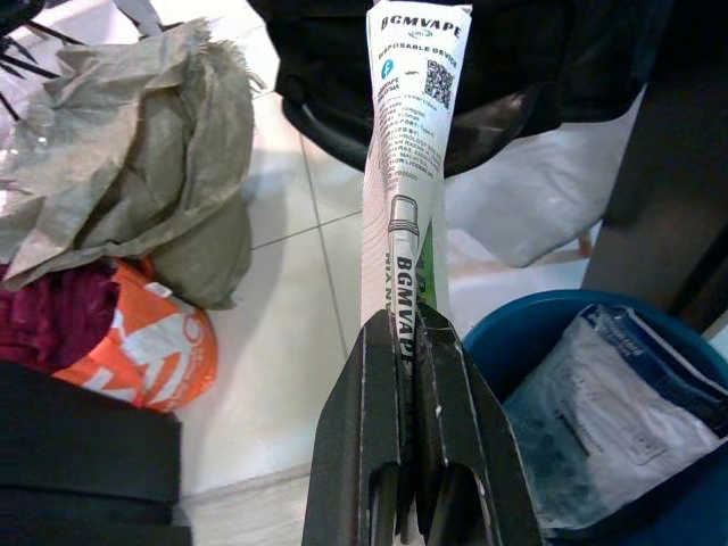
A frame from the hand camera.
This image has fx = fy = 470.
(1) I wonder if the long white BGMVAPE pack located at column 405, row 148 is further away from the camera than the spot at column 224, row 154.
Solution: No
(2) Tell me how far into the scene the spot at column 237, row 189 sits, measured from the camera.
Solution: Approximately 91.6 cm.
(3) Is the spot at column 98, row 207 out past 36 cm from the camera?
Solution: Yes
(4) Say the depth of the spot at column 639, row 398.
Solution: Roughly 52.8 cm.
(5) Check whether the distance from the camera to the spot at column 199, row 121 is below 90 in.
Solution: Yes
